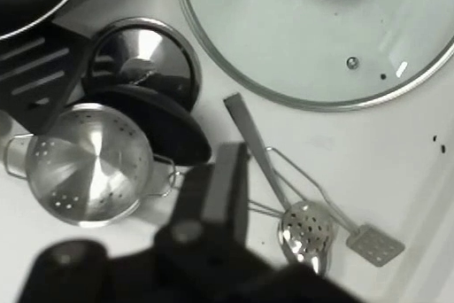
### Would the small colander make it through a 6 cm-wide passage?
nope

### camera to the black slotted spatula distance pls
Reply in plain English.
By my estimate, the black slotted spatula is 50.4 cm from the camera.

